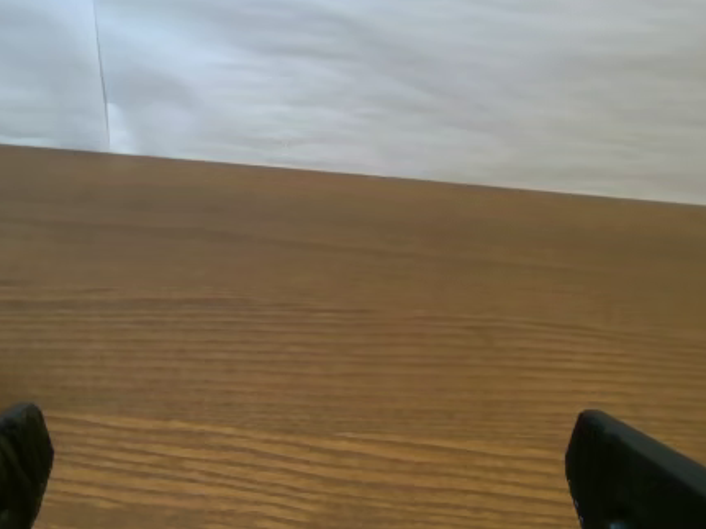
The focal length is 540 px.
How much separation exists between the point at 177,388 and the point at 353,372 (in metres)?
0.114

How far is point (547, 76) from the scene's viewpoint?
1.941 feet

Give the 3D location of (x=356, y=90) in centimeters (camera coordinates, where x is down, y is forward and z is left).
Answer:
(-18.8, 58.8, -0.2)

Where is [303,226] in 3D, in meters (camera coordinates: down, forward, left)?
(-0.036, 0.521, 0.049)

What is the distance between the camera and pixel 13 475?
0.082m

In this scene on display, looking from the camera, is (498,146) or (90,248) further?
(498,146)

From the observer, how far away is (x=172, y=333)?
366mm

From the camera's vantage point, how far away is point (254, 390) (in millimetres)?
333

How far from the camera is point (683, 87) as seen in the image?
608mm

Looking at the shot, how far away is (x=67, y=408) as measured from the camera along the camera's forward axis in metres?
0.299

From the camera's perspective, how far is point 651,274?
0.530 metres

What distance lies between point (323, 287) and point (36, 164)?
1.214 feet

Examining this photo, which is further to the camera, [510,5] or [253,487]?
[510,5]

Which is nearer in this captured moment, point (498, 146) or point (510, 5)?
point (510, 5)

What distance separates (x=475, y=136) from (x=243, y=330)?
0.379 metres

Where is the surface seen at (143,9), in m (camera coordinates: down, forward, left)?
(-0.259, 0.529, 0.213)

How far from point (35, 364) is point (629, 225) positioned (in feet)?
1.949

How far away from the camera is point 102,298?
0.389 meters

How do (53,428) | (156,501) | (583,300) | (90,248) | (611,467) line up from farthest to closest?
(583,300) > (90,248) > (53,428) > (156,501) > (611,467)

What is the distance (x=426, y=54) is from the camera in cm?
57.2

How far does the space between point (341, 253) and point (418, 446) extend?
0.215 metres

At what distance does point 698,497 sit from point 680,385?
0.377m

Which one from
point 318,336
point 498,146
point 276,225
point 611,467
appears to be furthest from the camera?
point 498,146
